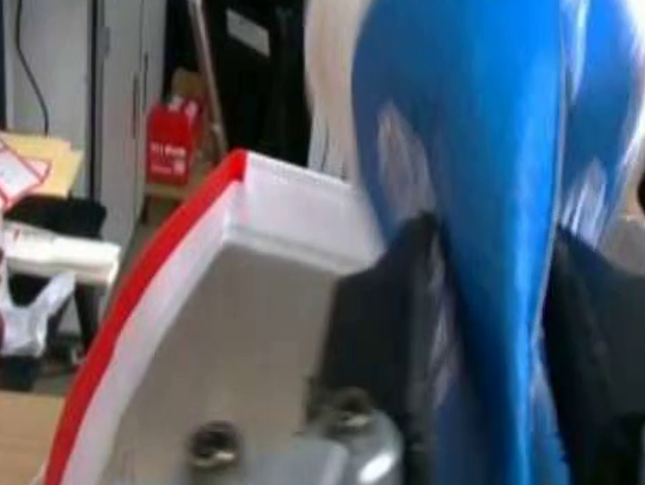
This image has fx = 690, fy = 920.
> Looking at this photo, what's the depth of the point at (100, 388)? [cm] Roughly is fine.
20 cm.
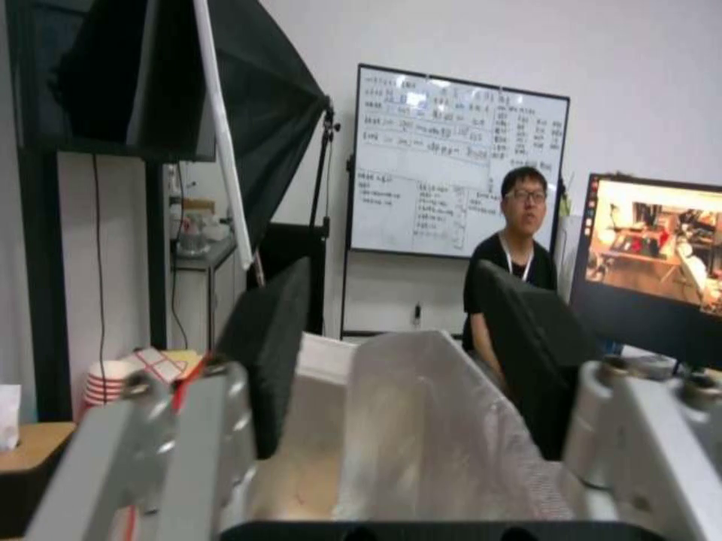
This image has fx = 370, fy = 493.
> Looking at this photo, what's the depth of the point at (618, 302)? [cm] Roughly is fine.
109 cm.
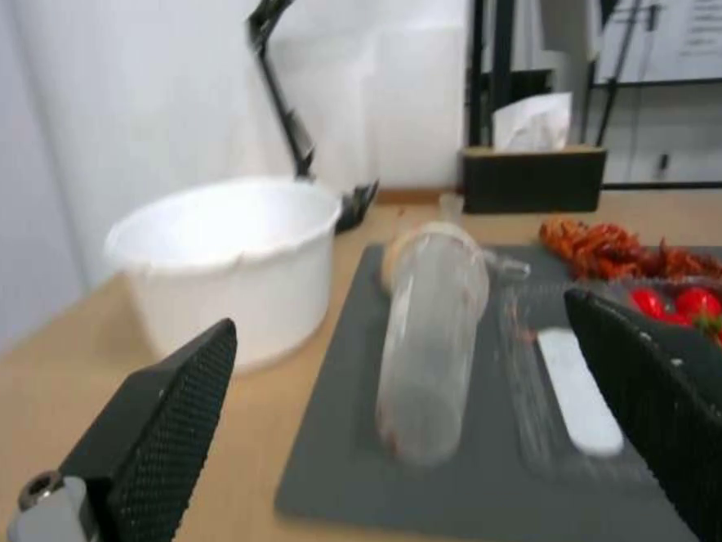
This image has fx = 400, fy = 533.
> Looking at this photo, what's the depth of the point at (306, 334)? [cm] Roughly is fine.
40 cm.
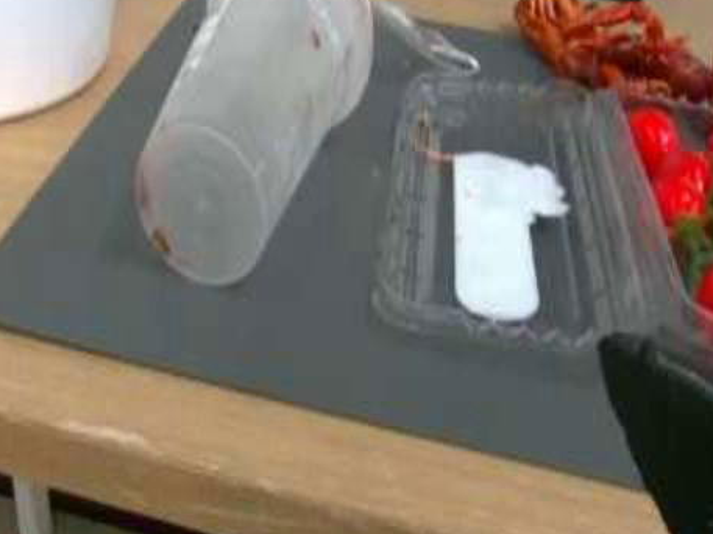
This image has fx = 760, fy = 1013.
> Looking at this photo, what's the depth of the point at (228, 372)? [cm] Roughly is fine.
27 cm.
